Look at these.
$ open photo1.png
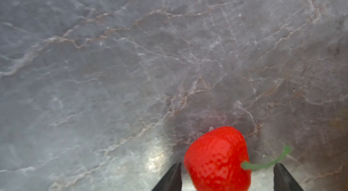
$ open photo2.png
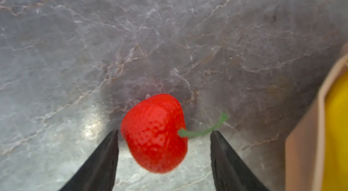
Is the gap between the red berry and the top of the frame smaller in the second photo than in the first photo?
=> yes
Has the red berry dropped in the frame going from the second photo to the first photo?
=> yes
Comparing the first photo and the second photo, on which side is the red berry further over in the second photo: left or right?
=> left
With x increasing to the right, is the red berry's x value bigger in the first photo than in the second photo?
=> yes
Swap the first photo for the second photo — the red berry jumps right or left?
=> left
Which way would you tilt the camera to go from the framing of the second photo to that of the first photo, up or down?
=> up
